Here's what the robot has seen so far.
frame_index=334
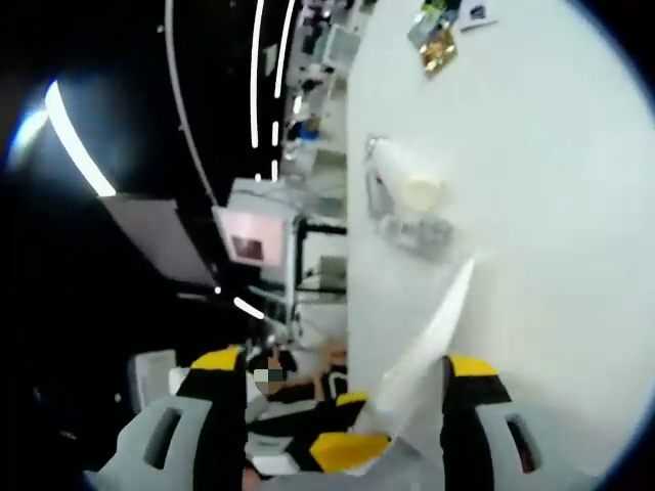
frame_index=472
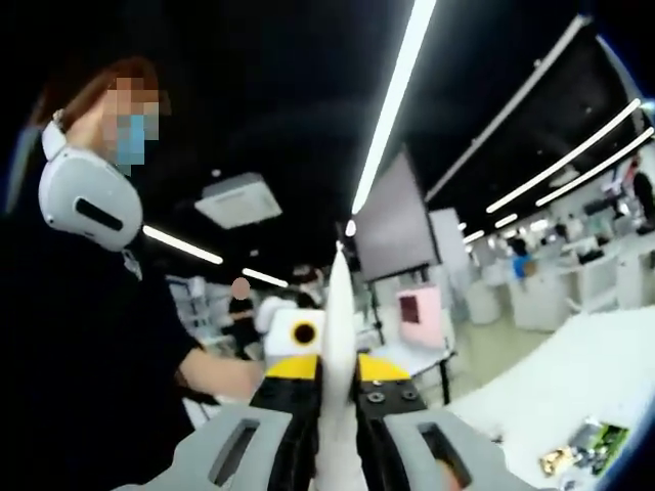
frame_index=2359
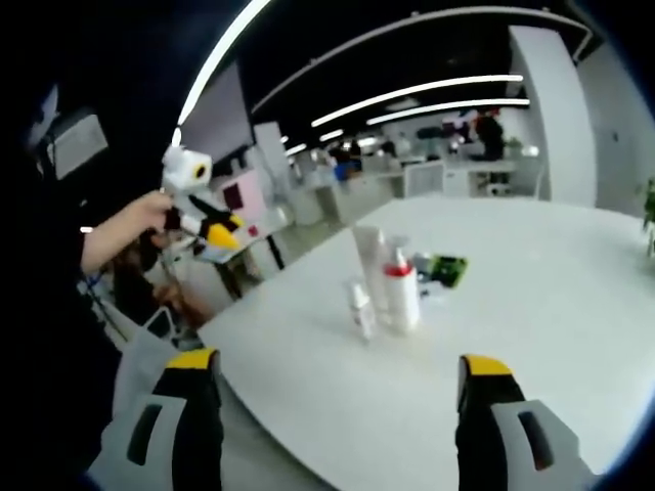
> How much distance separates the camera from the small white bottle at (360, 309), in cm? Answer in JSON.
{"result_cm": 31.9}
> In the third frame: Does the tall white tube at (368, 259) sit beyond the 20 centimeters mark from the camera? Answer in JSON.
{"result": true}
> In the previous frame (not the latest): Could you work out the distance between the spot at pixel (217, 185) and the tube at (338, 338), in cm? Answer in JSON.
{"result_cm": 287.4}
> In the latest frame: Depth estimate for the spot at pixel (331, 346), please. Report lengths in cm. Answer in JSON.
{"result_cm": 36.7}
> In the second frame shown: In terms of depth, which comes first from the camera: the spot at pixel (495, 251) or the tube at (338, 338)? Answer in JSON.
{"result": "tube at (338, 338)"}
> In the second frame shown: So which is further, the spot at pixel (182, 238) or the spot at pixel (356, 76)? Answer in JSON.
{"result": "spot at pixel (182, 238)"}
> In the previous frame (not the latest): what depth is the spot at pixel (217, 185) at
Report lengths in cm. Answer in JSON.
{"result_cm": 232.9}
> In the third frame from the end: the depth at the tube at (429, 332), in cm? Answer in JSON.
{"result_cm": 11.2}
